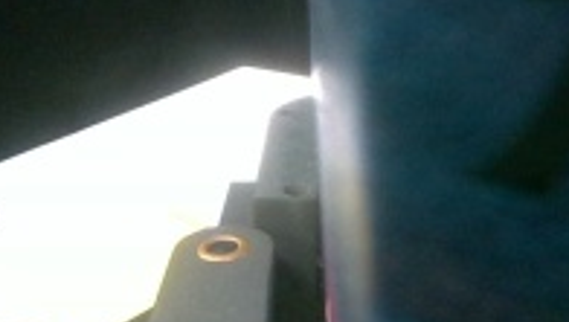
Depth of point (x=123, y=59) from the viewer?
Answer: Roughly 1.49 m.
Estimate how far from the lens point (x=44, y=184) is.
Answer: Roughly 0.54 m.
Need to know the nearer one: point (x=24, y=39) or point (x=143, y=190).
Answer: That would be point (x=143, y=190).
